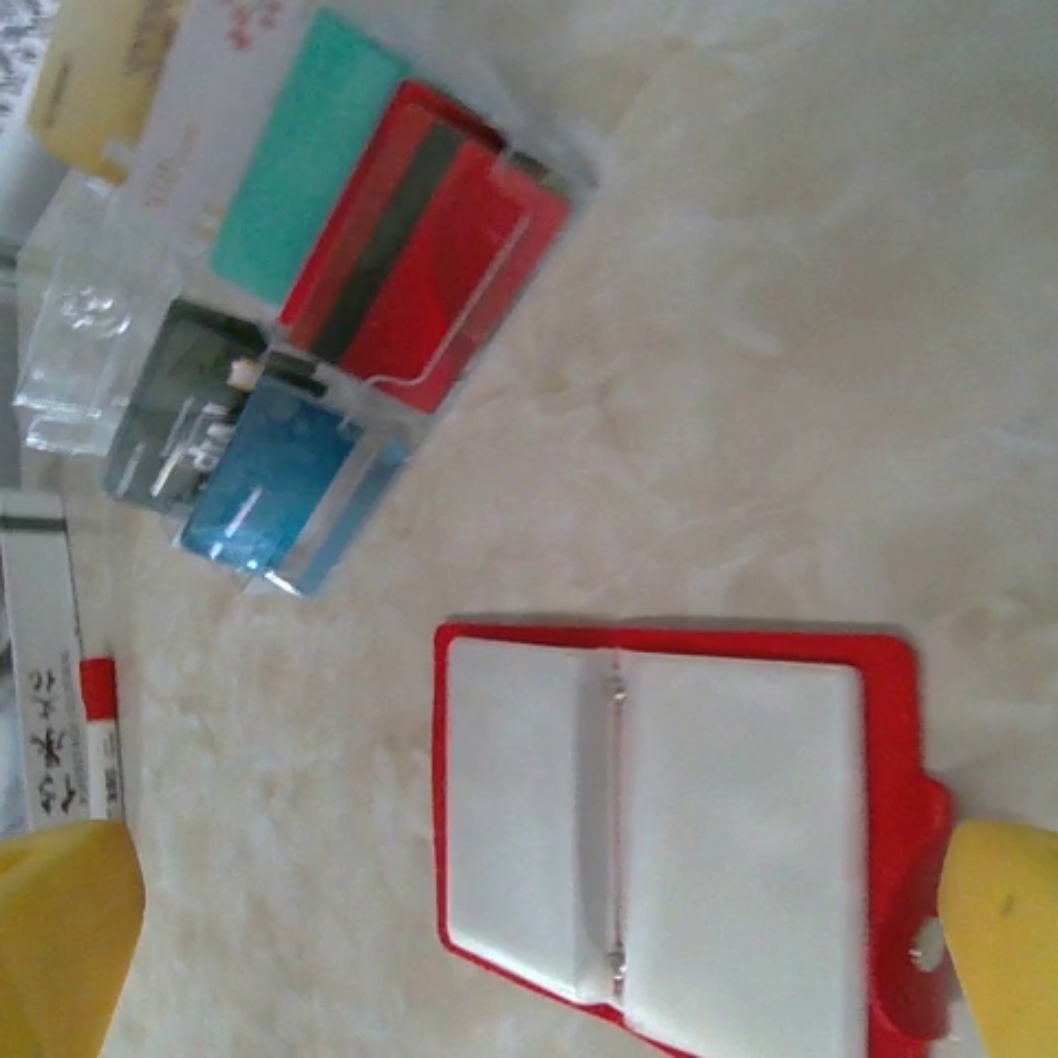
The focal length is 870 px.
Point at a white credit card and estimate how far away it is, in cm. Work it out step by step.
Pixel: (236, 45)
Opposite edges: (159, 87), (261, 129)
Apparent size = √((261 - 159)² + (129 - 87)²) = 110 px
Physical size ≈ 3.1 cm
Distance from the camera = focal length × physical size / apparent size = 870 × 3.1 / 110 = 24.5 cm
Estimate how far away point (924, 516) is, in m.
0.184
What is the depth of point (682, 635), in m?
0.225
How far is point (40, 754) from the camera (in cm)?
51.0
